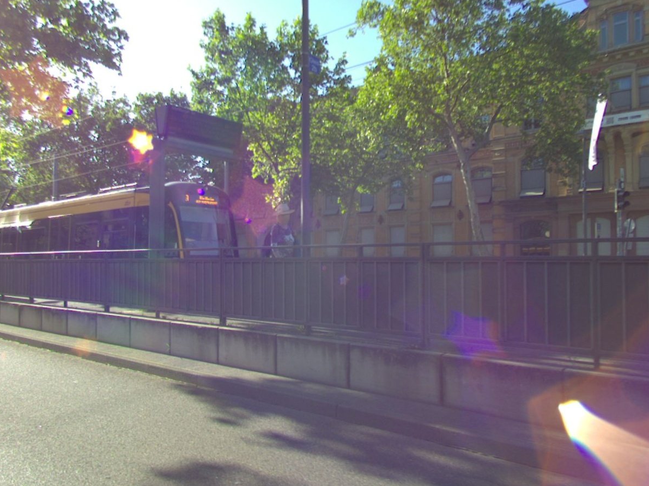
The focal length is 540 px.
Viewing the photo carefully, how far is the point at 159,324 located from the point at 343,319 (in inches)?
127

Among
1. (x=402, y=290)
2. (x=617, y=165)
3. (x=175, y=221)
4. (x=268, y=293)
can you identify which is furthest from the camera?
(x=617, y=165)

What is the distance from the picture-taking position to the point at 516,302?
4497 mm

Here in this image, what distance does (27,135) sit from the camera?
47377 millimetres

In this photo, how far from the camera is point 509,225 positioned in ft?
125

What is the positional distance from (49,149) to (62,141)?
9.98 m

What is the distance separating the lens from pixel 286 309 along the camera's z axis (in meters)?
6.05

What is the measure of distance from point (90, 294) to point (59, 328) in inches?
43.3

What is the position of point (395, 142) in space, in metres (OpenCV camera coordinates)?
(4.76, -6.60, 36.91)

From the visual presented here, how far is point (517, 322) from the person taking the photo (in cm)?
451

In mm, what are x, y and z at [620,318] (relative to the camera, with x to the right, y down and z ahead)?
(2136, 529, 4057)

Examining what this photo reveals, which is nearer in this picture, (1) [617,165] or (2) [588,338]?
(2) [588,338]

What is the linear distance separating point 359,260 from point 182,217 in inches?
402

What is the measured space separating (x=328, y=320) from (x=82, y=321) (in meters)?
4.93

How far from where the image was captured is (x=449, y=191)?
43774 mm

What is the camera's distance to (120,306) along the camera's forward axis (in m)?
8.28

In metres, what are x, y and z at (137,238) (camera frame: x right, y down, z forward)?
(-5.11, -0.11, 14.56)

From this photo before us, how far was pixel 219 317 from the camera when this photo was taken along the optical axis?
6.79 m

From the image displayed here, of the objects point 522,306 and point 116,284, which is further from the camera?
point 116,284

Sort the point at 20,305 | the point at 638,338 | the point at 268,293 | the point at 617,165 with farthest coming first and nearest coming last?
the point at 617,165
the point at 20,305
the point at 268,293
the point at 638,338

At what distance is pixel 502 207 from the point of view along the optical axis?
3839 centimetres

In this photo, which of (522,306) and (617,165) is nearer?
(522,306)

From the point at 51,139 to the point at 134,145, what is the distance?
27.6ft
